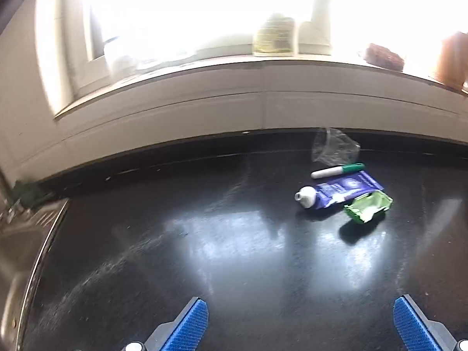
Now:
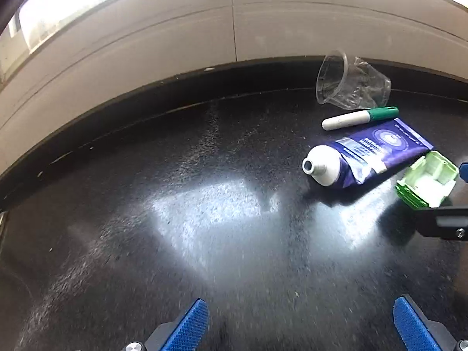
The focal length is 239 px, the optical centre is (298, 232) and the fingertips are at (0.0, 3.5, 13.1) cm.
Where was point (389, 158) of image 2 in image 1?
[348, 195]
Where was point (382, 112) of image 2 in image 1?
[351, 167]
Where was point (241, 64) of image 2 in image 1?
[267, 131]
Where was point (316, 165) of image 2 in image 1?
[302, 196]
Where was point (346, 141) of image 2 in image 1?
[324, 185]
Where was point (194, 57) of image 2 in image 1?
[237, 123]
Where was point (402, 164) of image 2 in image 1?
[354, 198]
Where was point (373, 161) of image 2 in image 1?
[336, 196]
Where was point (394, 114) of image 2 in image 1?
[360, 168]
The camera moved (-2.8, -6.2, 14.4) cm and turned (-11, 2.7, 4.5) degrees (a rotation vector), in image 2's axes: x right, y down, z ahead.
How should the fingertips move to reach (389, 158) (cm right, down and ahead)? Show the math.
In image 1: (348, 195)
Lens distortion: too large to triangulate
Estimated depth ≈ 18.4 cm
Right of the camera ≈ 7.6 cm
Down from the camera ≈ -6.2 cm
Offset = (right, down, depth) - fingertips = (7.6, -6.2, 18.4) - (0.0, 3.5, 13.1) = (7.6, -9.7, 5.3) cm
Would closing now pinch that exact spot? no
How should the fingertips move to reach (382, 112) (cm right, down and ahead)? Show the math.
In image 1: (351, 167)
Lens distortion: too large to triangulate
Estimated depth ≈ 21.8 cm
Right of the camera ≈ 8.8 cm
Down from the camera ≈ -12.7 cm
Offset = (right, down, depth) - fingertips = (8.8, -12.7, 21.8) - (0.0, 3.5, 13.1) = (8.8, -16.2, 8.7) cm
Would closing now pinch that exact spot? no
